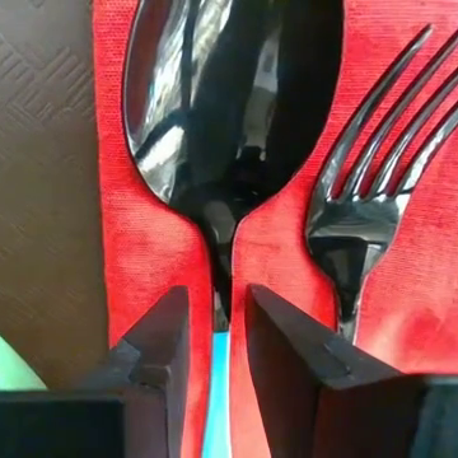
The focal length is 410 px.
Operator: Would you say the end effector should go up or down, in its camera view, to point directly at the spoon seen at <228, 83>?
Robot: up
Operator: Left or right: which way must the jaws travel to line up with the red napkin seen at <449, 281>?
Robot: right
